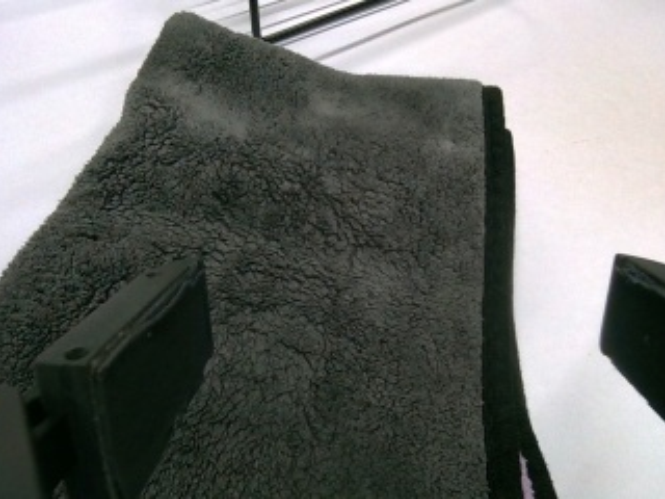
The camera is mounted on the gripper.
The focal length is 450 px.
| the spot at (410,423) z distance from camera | 122 millimeters |
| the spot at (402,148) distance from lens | 181 millimeters |
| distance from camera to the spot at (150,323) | 69 millimeters |
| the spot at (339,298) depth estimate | 143 millimeters |
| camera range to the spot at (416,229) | 164 millimeters |
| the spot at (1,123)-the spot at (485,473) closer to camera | the spot at (485,473) |
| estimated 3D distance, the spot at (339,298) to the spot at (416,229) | 42 millimeters |
